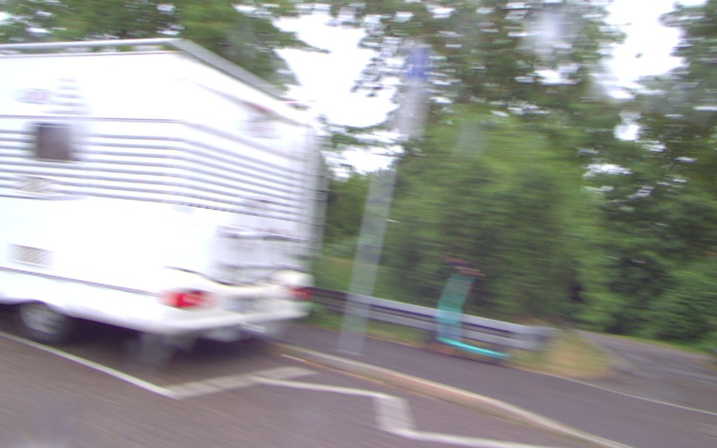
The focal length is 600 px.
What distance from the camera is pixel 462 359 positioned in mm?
7799

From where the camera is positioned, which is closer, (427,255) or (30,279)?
(30,279)

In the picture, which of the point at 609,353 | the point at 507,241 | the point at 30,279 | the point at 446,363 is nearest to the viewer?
the point at 30,279

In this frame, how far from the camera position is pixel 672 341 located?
2169 cm

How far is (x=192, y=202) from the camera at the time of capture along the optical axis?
18.6ft

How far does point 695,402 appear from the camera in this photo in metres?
7.15

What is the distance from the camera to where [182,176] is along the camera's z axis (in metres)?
5.57

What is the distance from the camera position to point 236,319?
6228 millimetres

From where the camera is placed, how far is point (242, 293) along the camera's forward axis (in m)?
6.27

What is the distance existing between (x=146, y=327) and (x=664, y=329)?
21.4 metres

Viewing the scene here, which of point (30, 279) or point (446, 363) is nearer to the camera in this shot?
point (30, 279)

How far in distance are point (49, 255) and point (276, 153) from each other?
2.47m

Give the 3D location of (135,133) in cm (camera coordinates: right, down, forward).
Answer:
(-203, -79, 572)

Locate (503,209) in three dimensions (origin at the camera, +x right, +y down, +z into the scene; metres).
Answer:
(2.24, -0.21, 9.13)

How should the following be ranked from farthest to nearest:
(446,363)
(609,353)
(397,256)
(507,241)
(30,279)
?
1. (609,353)
2. (397,256)
3. (507,241)
4. (446,363)
5. (30,279)

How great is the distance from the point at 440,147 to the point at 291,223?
495cm

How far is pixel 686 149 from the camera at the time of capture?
34.4 ft

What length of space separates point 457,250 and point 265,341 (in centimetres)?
344

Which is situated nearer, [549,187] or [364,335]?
[364,335]

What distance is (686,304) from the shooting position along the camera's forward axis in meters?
21.6

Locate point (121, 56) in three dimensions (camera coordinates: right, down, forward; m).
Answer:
(-2.19, -1.48, 5.84)

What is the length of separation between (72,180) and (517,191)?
6363 millimetres

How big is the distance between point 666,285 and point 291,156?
75.8ft
